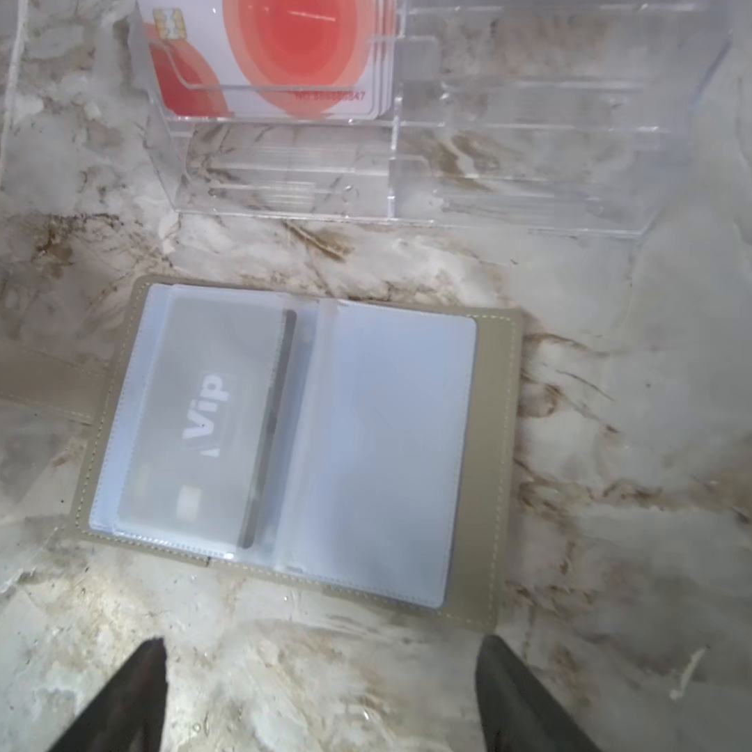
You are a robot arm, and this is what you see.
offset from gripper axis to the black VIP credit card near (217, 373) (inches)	1.7 to the left; 0.5 up
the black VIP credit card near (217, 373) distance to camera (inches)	7.3
